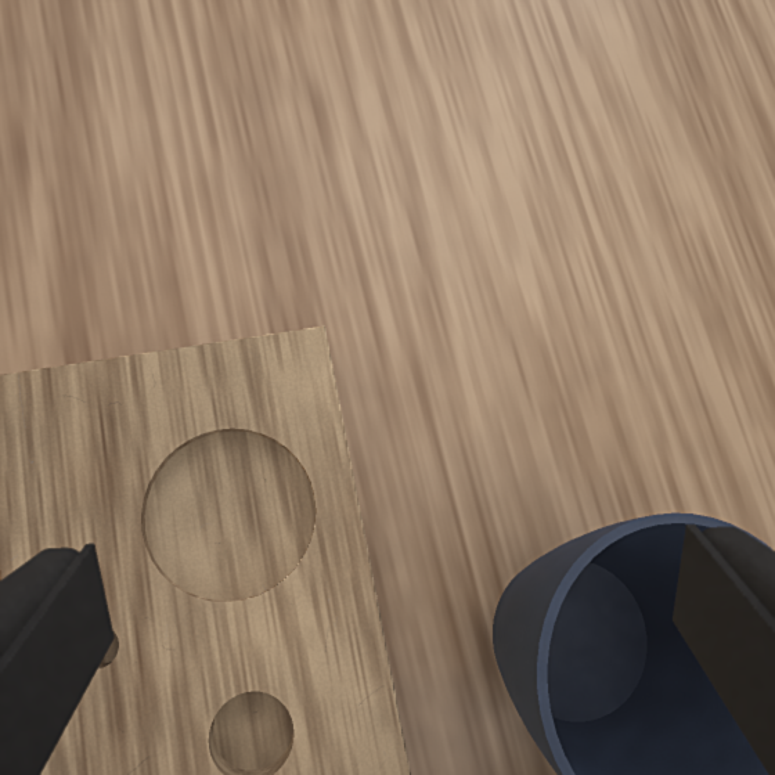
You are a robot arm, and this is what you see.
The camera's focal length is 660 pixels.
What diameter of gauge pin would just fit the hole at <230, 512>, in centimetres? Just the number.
5
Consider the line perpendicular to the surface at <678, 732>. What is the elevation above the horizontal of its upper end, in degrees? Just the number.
11
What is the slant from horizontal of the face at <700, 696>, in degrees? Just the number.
79
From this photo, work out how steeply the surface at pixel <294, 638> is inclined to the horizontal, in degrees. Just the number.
0
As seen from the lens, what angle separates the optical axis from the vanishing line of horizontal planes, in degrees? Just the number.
75
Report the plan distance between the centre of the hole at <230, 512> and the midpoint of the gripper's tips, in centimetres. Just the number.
4
